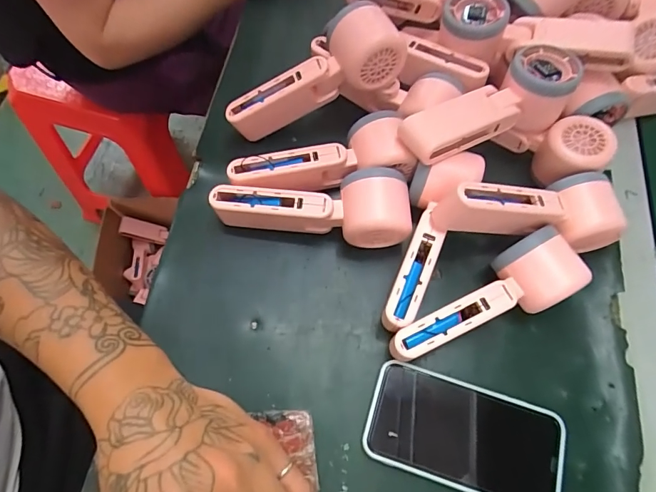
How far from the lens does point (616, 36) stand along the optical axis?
14.02 inches

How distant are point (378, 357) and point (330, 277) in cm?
8.0

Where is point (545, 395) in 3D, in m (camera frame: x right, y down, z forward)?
(0.178, 0.122, 0.340)

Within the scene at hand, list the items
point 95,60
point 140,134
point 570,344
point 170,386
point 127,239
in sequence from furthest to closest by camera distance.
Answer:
point 127,239 → point 140,134 → point 95,60 → point 570,344 → point 170,386

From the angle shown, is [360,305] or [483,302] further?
[360,305]

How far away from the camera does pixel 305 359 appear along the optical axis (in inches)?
13.63

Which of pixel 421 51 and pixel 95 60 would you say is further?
pixel 95 60

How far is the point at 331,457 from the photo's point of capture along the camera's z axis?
1.027 ft

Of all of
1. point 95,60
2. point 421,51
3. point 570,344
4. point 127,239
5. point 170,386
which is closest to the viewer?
point 170,386

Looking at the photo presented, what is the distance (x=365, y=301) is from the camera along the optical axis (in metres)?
0.360

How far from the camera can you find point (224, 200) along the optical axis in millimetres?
352

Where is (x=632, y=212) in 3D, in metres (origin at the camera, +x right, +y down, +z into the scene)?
(0.296, -0.033, 0.406)

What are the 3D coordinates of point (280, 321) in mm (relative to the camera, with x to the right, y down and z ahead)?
(-41, 65, 357)

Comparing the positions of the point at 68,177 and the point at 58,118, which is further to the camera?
the point at 68,177

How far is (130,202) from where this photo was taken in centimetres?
89.7

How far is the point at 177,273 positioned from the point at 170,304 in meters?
0.028

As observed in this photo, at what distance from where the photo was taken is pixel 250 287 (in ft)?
1.224

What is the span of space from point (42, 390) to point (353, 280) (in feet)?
1.298

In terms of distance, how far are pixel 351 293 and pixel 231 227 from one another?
0.125 meters

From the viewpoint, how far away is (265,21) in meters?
0.524

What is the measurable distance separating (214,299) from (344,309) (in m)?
0.116

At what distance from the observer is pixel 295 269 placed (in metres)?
0.373

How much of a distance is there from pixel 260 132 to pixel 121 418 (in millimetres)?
271
